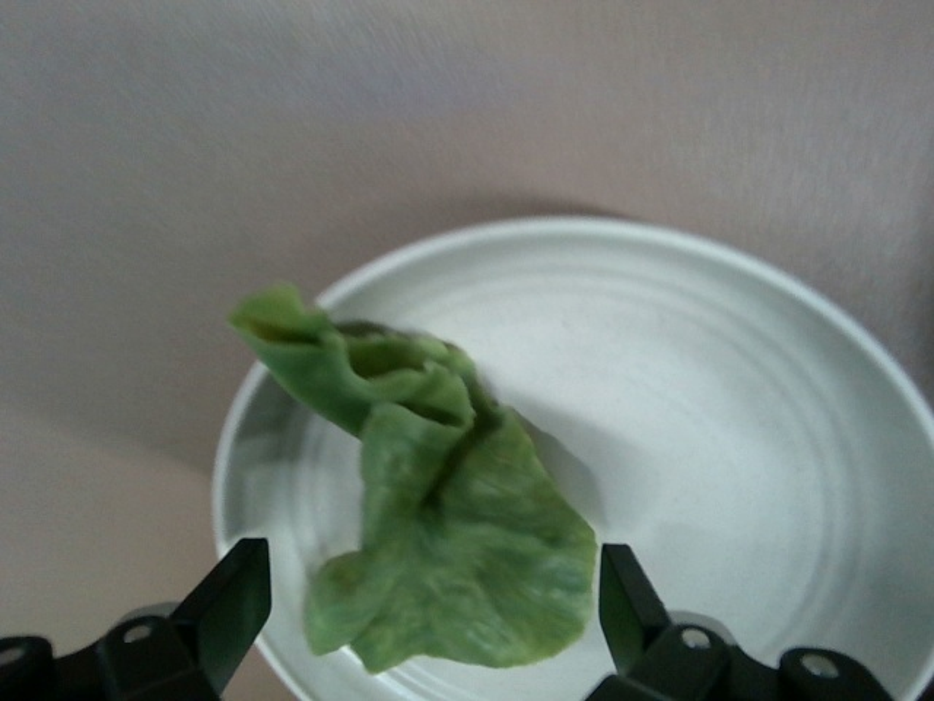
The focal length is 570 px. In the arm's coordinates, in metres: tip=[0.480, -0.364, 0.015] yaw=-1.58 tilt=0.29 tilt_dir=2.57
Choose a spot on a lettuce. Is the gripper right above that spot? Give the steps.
Lettuce: at (440, 539)
Spot straight below the gripper: (436, 570)
Gap right in the image: about 0.003 m
Gap up in the image: about 0.016 m
Image right, in the arm's axes = (cos(yaw), sin(yaw)) = (cos(-1.58), sin(-1.58)) = (-0.009, -1.000)
Image up, in the arm's axes = (-sin(yaw), cos(yaw)) = (1.000, -0.009)
Move = gap right * image right + gap up * image up = 0.003 * (-0.009, -1.000) + 0.016 * (1.000, -0.009) = (0.016, -0.003) m
Target = tip + move = (0.480, -0.364) + (0.016, -0.003) = (0.496, -0.367) m
Distance to move = sqrt(0.016^2 + (-0.003)^2) = 0.016 m
Lined up (within 0.02 m)? 0.016 < 0.02, so yes
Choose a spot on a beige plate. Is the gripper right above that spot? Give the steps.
Beige plate: at (730, 380)
Spot straight below the gripper: (436, 570)
Gap right in the image: about 0.075 m
Gap up in the image: about 0.059 m
Image right, in the arm's axes = (cos(yaw), sin(yaw)) = (cos(-1.58), sin(-1.58)) = (-0.009, -1.000)
Image up, in the arm's axes = (-sin(yaw), cos(yaw)) = (1.000, -0.009)
Move = gap right * image right + gap up * image up = 0.075 * (-0.009, -1.000) + 0.059 * (1.000, -0.009) = (0.058, -0.076) m
Target = tip + move = (0.480, -0.364) + (0.058, -0.076) = (0.538, -0.440) m
Distance to move = sqrt(0.058^2 + (-0.076)^2) = 0.096 m
Lined up (within 0.02 m)? 0.096 >= 0.02, so no
